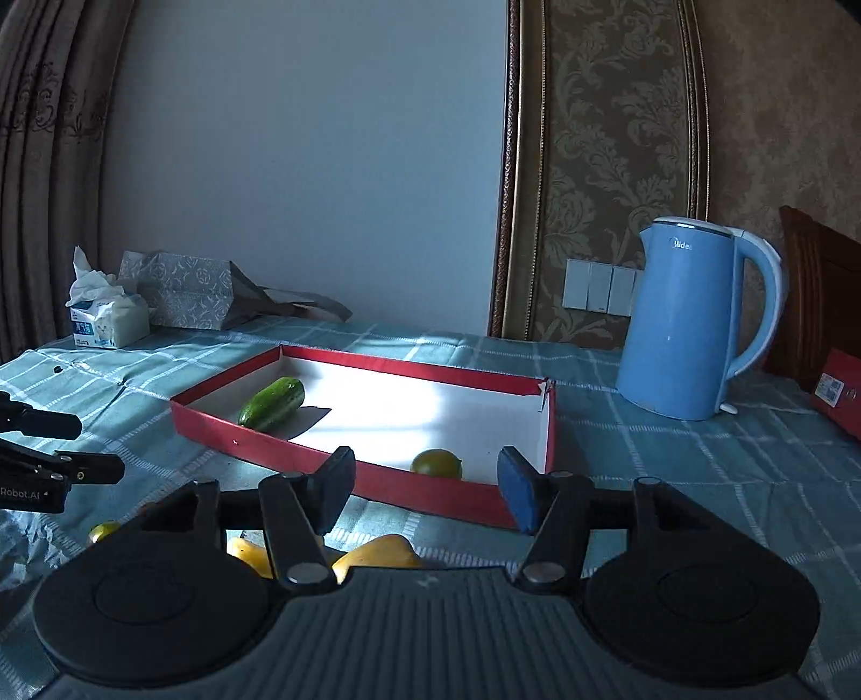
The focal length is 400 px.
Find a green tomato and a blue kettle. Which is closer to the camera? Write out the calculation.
Green tomato: pixel (437, 463), depth ≈ 26.2 cm
Blue kettle: pixel (694, 318), depth ≈ 38.4 cm
Comparison: 26.2 < 38.4
Closer to the camera: green tomato
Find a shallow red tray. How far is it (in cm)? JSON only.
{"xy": [381, 482], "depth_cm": 25.2}
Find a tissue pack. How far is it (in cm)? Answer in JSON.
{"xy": [108, 318], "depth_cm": 48.2}
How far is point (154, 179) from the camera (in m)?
0.877
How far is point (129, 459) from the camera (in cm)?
26.4
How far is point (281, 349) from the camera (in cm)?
46.6
